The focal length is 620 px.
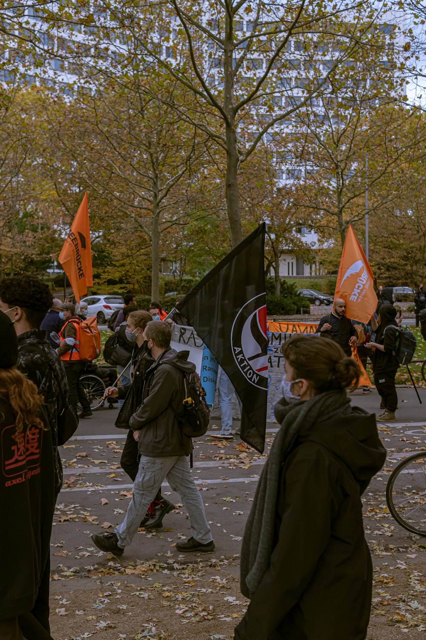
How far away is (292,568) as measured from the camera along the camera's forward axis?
215 cm

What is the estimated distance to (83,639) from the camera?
373 cm

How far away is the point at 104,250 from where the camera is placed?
41656 millimetres

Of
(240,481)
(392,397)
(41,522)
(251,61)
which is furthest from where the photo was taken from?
(251,61)

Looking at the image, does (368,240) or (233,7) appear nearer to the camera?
(233,7)

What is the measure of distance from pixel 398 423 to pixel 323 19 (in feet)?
36.3

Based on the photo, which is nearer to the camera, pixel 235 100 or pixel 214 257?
pixel 235 100

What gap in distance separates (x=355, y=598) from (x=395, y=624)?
2.01m

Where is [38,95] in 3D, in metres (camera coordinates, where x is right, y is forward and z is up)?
(-8.50, 30.12, 10.93)

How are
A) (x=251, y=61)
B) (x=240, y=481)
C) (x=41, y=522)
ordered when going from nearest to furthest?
(x=41, y=522) → (x=240, y=481) → (x=251, y=61)

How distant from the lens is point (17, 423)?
2.48 meters

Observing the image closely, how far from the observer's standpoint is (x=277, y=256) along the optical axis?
41.6 metres

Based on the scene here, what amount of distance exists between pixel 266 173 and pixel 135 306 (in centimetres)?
1412

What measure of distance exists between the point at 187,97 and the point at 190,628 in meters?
17.5

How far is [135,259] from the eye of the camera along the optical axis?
3741 centimetres

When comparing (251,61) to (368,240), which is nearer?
(251,61)

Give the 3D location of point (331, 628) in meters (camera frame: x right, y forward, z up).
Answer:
(0.42, 2.17, -1.09)

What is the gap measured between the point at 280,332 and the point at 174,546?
19.4 feet

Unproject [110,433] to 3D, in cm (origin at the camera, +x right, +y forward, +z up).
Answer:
(-160, 970, -179)

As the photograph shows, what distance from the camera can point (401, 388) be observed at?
13805 mm

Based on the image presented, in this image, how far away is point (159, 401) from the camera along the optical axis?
16.1 feet

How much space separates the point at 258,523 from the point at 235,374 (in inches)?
113

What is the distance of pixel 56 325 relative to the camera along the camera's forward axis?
36.6 ft
